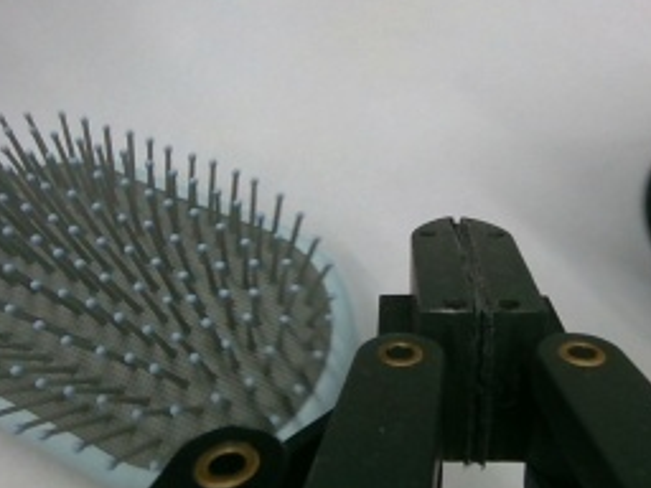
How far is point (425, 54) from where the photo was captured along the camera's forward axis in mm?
201

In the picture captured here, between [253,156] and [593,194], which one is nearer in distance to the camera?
[593,194]

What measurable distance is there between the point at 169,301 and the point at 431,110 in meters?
0.114

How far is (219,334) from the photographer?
112 mm

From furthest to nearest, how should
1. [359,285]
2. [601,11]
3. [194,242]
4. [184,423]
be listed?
[601,11] > [359,285] > [194,242] > [184,423]

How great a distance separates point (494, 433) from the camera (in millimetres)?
74

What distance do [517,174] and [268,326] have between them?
9.7 cm

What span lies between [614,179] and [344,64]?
0.103 metres

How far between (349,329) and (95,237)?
0.059m

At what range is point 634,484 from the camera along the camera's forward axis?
4.5 centimetres

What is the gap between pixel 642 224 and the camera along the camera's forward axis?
152 millimetres

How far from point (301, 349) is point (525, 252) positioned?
75mm

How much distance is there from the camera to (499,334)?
0.236 ft

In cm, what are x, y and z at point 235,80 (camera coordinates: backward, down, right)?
(-20.3, -5.9, -3.2)

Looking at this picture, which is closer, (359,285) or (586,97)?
(359,285)

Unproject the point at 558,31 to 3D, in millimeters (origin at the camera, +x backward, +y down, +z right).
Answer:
(-202, -83, 90)

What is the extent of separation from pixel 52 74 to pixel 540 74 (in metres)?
0.177

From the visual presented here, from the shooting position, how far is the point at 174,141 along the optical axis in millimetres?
190

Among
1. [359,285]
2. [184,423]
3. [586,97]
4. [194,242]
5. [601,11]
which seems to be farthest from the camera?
[601,11]

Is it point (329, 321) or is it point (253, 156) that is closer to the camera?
point (329, 321)

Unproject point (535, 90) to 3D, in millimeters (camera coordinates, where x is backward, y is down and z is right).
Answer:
(-186, -55, 74)

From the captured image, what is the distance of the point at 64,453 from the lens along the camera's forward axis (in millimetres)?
139

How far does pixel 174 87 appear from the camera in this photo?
0.670ft
